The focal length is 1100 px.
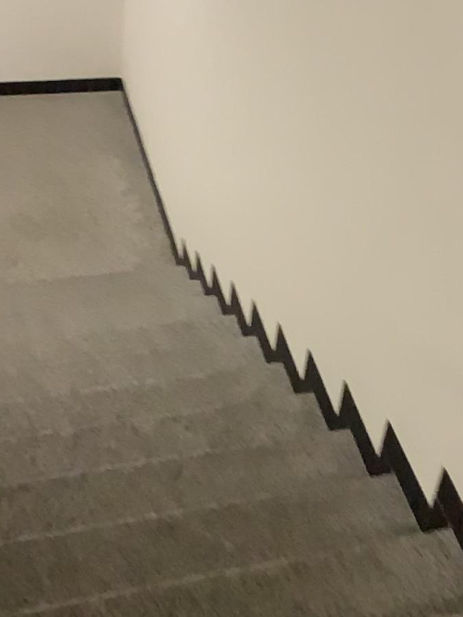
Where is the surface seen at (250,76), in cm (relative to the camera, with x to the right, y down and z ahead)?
(7, -84, 393)

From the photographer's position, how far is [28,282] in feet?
16.4

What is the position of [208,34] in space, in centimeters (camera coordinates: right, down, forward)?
(-9, -113, 447)

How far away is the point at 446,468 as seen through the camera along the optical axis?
2.59 m

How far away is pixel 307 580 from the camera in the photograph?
2.47 metres

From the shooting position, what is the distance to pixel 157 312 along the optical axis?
180 inches

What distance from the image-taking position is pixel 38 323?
4482 mm

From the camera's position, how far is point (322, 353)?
3.45 metres

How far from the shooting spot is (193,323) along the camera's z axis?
4.47 metres

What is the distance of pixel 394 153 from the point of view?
8.87ft

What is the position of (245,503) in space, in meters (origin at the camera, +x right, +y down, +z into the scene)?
(0.04, 0.51, 2.88)

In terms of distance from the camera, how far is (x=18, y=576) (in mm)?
2563
